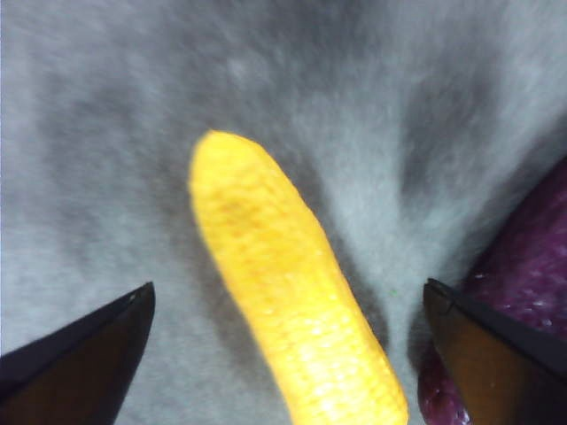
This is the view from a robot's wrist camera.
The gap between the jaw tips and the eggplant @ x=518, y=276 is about 8.9 centimeters.
